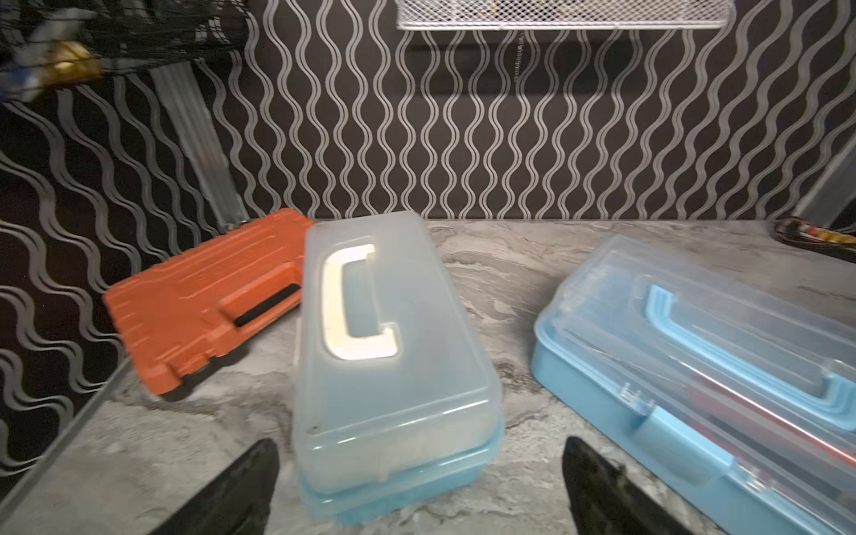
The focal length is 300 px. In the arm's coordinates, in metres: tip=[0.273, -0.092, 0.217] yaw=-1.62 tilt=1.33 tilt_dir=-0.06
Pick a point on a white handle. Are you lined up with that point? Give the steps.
White handle: pixel (379, 346)
Spot straight below the gripper: below the picture
Offset right in the picture: about -0.032 m
Offset up in the picture: about 0.096 m
Picture right, in the arm's axes = (cos(yaw), sin(yaw)) = (cos(-1.62), sin(-1.62)) = (-0.049, -0.999)
Picture up, in the arm's axes = (-sin(yaw), cos(yaw)) = (0.999, -0.049)
Move = offset right * picture right + offset up * picture up = -0.032 * (-0.049, -0.999) + 0.096 * (0.999, -0.049) = (0.097, 0.027) m
New position = tip + move = (0.273, -0.092) + (0.097, 0.027) = (0.370, -0.065) m
Length of the move = sqrt(0.097^2 + 0.027^2) = 0.101 m
Lined up (within 0.02 m)? 0.101 >= 0.02, so no
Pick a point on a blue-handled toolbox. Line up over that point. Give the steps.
Blue-handled toolbox: pixel (705, 372)
Spot straight below the gripper: below the picture
Offset right in the picture: about 0.233 m
Offset up in the picture: about 0.085 m
Picture right, in the arm's axes = (cos(yaw), sin(yaw)) = (cos(-1.62), sin(-1.62)) = (-0.049, -0.999)
Picture up, in the arm's axes = (-sin(yaw), cos(yaw)) = (0.999, -0.049)
Move = offset right * picture right + offset up * picture up = 0.233 * (-0.049, -0.999) + 0.085 * (0.999, -0.049) = (0.073, -0.237) m
New position = tip + move = (0.273, -0.092) + (0.073, -0.237) = (0.346, -0.329) m
Length of the move = sqrt(0.073^2 + (-0.237)^2) = 0.248 m
Lined up before moving (within 0.02 m)? 0.248 >= 0.02, so no
